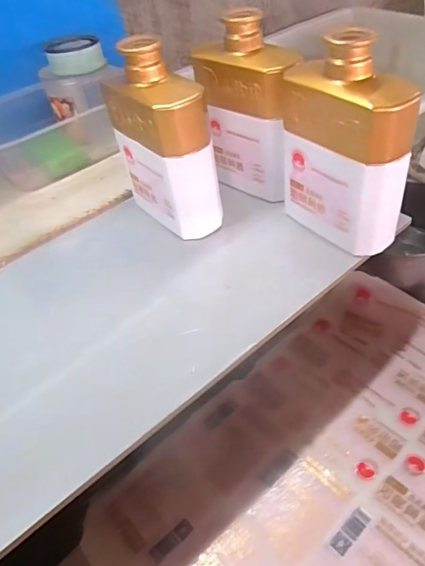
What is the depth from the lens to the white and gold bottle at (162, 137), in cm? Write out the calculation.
Edges: (137, 35), (194, 239)
True size across the line of sight ~ 19.4 cm
Size in pixels = sqrt((194 - 137)**2 + (239 - 35)**2) = 212 px
Focal length ~ 450 px
Depth = focal length * true size / size in pixels = 450 * 19.4 / 212 = 41.2 cm
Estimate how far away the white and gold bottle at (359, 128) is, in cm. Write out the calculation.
Edges: (356, 27), (356, 256)
True size across the line of sight ~ 18.7 cm
Size in pixels = 256 - 27 = 229 px
Depth = focal length * true size / size in pixels = 450 * 18.7 / 229 = 36.7 cm
